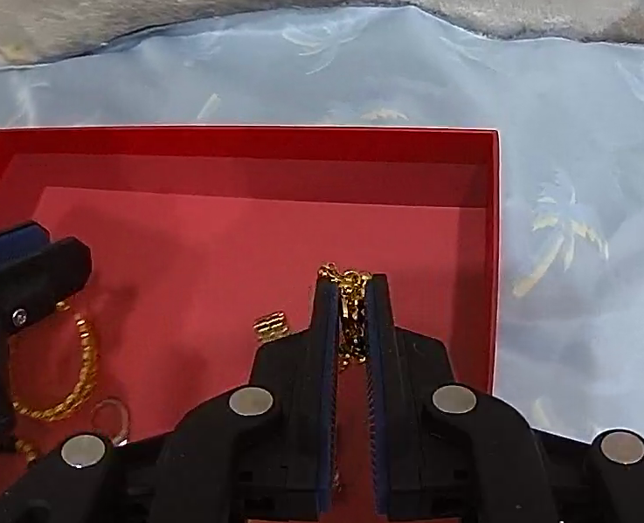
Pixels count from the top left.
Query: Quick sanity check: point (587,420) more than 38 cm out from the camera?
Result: no
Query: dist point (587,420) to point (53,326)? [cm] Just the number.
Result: 23.2
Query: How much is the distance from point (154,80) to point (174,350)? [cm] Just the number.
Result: 17.2
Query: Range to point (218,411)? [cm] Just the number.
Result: 8.2
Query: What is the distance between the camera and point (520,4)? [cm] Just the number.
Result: 24.1
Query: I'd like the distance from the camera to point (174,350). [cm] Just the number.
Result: 21.8
